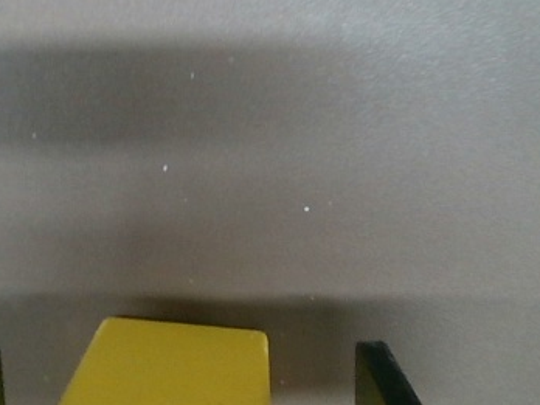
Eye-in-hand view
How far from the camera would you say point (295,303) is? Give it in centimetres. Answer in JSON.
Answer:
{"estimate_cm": 18.0}
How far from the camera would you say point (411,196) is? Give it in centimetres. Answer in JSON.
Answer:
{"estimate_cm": 17.3}
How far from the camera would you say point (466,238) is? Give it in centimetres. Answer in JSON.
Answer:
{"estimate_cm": 17.7}
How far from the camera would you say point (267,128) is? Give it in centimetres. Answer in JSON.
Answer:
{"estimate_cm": 16.8}
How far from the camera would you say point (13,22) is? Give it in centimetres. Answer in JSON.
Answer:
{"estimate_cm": 15.9}
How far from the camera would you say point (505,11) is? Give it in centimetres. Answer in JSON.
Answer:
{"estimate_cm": 16.2}
